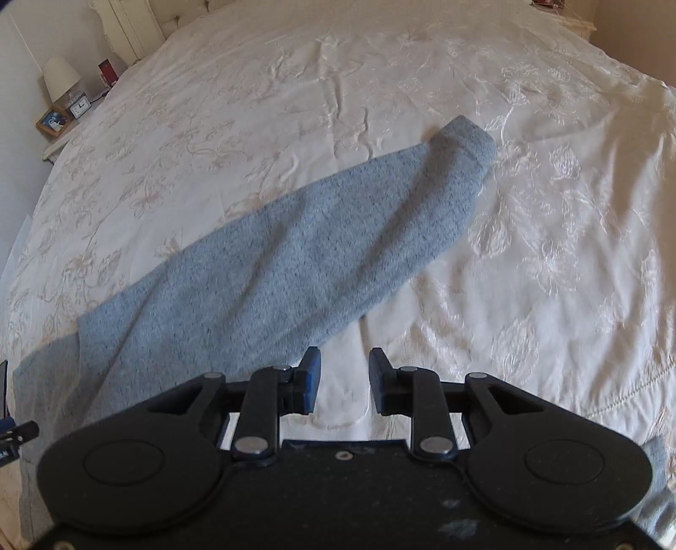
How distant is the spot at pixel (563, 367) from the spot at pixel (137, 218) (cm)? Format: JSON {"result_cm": 58.9}
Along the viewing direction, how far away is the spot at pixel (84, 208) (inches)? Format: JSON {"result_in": 18.5}
